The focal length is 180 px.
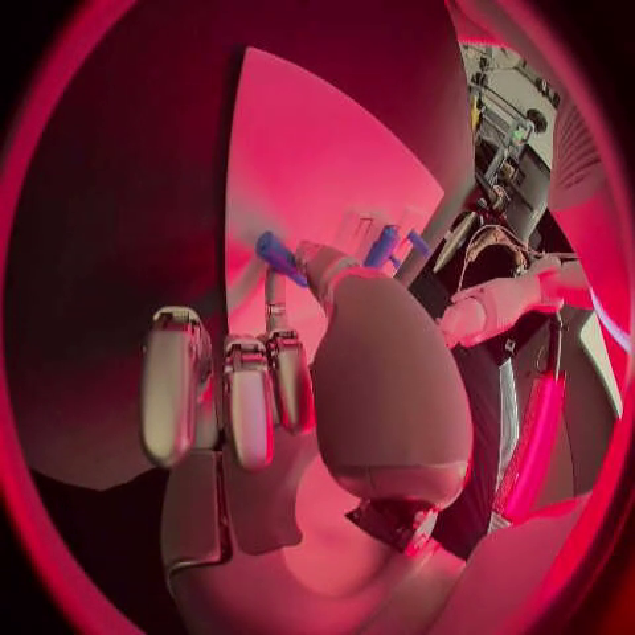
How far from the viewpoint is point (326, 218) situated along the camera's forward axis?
5.33 inches

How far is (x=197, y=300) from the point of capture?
0.368 feet

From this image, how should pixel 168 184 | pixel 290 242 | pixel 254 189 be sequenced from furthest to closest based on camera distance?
pixel 290 242
pixel 254 189
pixel 168 184

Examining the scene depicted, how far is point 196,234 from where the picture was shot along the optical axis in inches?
3.32

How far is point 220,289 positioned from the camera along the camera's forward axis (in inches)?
4.75

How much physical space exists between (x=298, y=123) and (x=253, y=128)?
0.025 m

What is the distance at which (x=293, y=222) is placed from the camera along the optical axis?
0.390ft

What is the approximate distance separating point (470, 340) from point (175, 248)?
1.700 feet

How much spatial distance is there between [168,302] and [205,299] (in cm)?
2.8

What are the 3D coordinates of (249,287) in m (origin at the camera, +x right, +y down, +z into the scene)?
(-0.049, -0.018, 0.132)

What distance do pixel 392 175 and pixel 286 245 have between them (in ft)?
0.397

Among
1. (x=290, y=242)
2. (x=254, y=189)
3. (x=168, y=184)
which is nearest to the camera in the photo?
(x=168, y=184)

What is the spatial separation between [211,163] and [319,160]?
6.5cm

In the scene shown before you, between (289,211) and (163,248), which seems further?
(289,211)

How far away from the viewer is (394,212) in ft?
0.632

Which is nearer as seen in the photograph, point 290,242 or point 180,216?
point 180,216

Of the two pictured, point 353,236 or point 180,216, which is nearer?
point 180,216

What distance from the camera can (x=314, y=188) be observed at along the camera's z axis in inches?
4.28

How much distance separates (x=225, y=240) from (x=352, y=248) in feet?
0.390

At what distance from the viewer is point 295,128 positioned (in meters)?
0.075

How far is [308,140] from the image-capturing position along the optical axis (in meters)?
0.084

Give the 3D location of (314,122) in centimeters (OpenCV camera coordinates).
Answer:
(0.1, -8.8, 7.7)

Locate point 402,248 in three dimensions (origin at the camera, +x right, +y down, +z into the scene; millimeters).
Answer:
(164, -100, 290)
